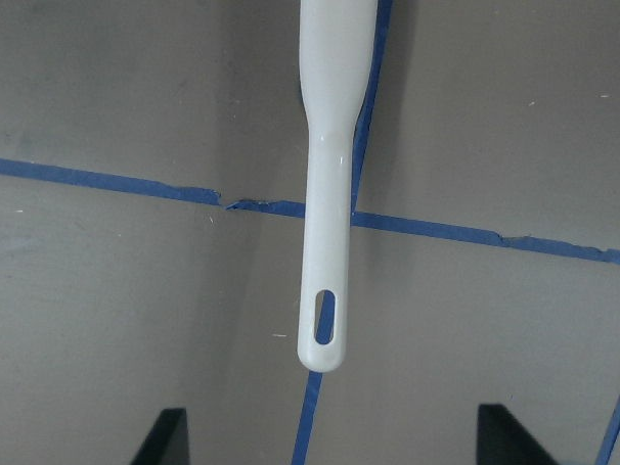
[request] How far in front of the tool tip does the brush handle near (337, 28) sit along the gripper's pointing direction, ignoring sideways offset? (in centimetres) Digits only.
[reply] 9.3
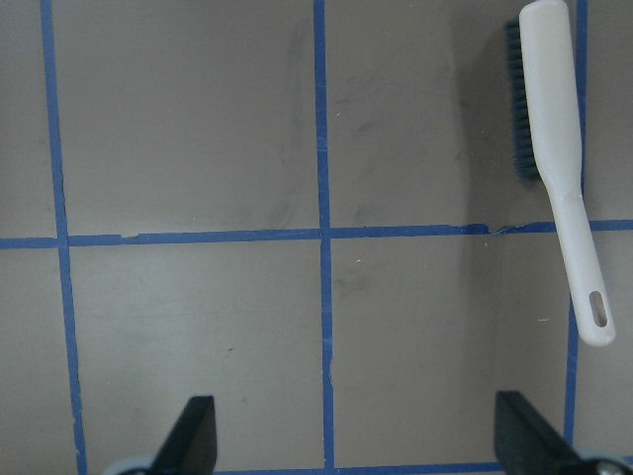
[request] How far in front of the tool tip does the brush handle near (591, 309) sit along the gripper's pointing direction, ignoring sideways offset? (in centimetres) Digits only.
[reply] 19.2
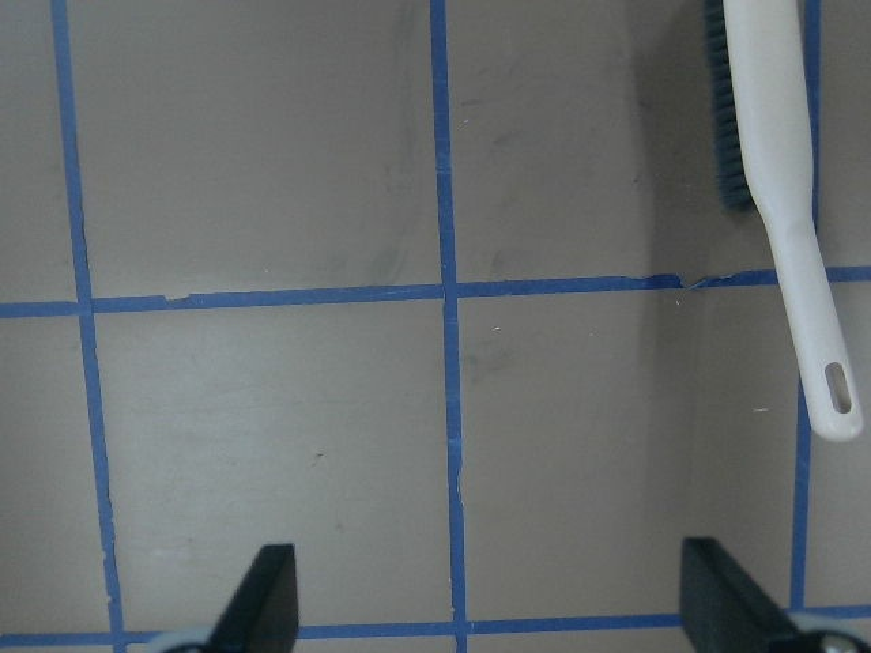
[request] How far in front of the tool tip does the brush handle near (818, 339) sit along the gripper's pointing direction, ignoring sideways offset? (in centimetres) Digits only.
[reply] 18.6
